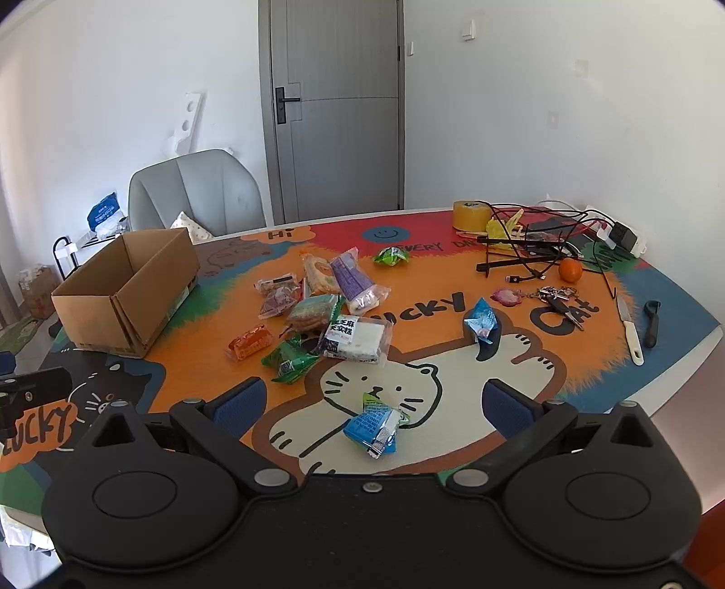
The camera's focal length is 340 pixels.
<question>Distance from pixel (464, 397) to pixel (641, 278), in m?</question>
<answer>0.488 meters</answer>
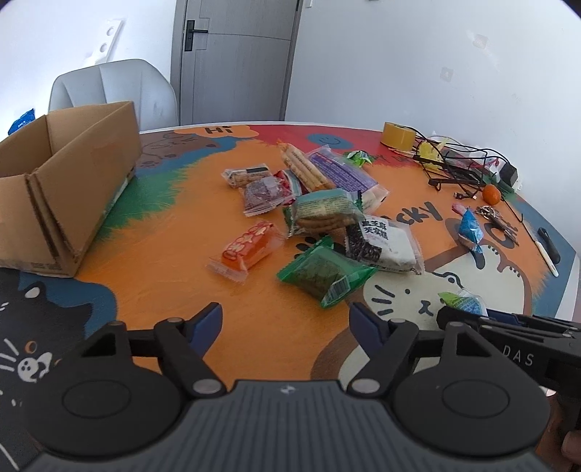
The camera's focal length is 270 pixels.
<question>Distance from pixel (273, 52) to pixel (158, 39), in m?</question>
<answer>0.809 meters</answer>
